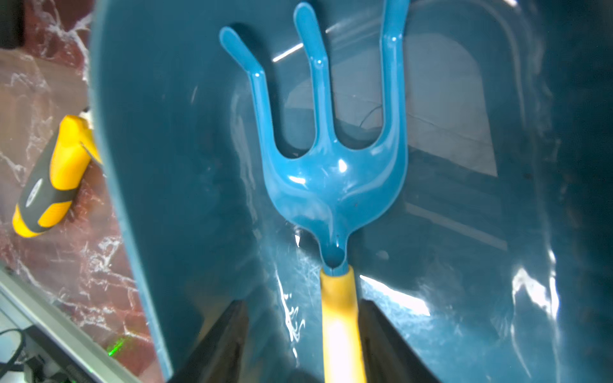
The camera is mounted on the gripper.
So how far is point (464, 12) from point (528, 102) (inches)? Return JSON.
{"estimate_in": 1.7}
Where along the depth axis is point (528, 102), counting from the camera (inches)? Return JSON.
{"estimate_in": 3.3}
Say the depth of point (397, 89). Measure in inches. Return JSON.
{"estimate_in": 3.6}
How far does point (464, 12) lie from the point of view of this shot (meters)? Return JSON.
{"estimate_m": 0.088}
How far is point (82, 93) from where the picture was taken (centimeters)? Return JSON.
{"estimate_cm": 17.5}
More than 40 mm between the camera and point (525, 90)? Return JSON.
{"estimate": true}
